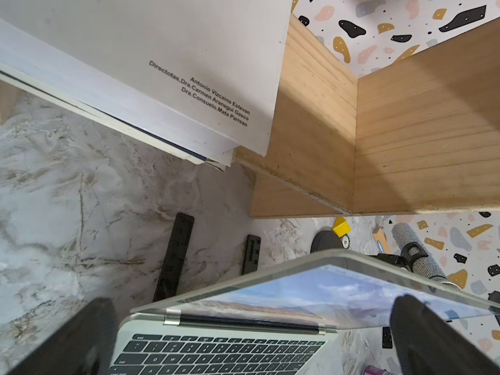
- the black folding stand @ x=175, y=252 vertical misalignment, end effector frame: 22.0 cm down
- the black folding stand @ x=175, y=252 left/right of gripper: Left
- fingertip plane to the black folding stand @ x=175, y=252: 24.5 cm
